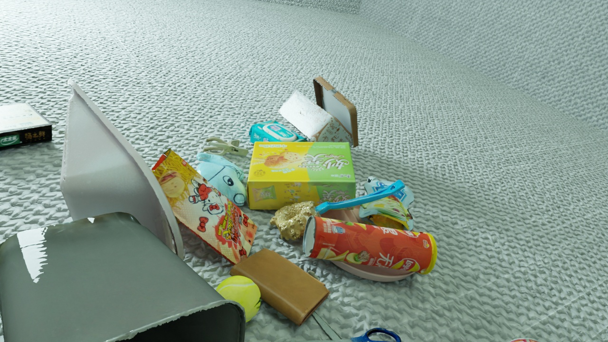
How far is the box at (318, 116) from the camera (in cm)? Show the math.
Edge pixels: (295, 91), (357, 146)
Physical size ≈ 20.9 cm
Size in the image = √((357 - 295)² + (146 - 91)²) = 83 px
Focal length ≈ 440 px
Distance from the camera = focal length · physical size / size in the image = 440 · 20.9 / 83 = 110.8 cm
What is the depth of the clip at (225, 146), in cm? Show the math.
Edge pixels: (204, 147), (248, 152)
Physical size ≈ 10.1 cm
Size in the image = √((248 - 204)² + (152 - 147)²) = 44 px
Distance from the camera = focal length · physical size / size in the image = 440 · 10.1 / 44 = 101.0 cm
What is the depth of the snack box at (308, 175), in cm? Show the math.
Edge pixels: (247, 180), (355, 179)
Physical size ≈ 22.1 cm
Size in the image = √((355 - 247)² + (180 - 179)²) = 108 px
Distance from the camera = focal length · physical size / size in the image = 440 · 22.1 / 108 = 90.0 cm
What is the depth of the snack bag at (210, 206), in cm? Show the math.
Edge pixels: (152, 167), (249, 252)
Physical size ≈ 20.9 cm
Size in the image = √((249 - 152)² + (252 - 167)²) = 129 px
Distance from the camera = focal length · physical size / size in the image = 440 · 20.9 / 129 = 71.3 cm
